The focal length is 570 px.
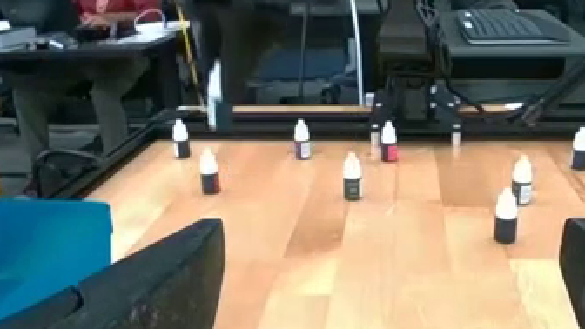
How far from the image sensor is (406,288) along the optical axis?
1.407ft

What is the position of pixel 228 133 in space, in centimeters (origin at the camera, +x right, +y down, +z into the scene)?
(-8.7, -4.4, 80.3)

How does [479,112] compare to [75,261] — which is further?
[479,112]

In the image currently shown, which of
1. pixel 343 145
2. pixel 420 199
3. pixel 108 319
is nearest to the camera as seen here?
pixel 108 319

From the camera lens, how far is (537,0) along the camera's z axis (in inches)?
100.50

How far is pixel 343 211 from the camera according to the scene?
560mm

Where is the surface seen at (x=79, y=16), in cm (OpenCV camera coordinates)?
(-80.2, -56.2, 219.7)

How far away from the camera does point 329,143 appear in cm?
75.0

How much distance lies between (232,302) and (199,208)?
176mm

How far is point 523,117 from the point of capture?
0.724 metres

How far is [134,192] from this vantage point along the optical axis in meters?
0.638

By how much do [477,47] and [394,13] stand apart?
0.473 meters

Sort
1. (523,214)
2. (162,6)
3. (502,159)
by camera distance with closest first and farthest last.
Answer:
(523,214)
(502,159)
(162,6)

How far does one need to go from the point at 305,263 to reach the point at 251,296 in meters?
0.060

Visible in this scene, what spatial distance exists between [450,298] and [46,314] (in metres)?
0.378

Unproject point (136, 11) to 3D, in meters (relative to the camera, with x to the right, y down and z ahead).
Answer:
(-0.605, -0.602, 2.254)

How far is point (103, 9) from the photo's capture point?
2212mm

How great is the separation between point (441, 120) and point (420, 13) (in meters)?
0.153

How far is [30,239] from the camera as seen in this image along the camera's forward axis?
47.9 centimetres

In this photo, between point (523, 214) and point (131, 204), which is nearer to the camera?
point (523, 214)

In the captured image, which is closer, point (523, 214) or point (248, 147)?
point (523, 214)

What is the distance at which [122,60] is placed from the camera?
6.666 ft

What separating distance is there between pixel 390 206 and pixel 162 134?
384mm
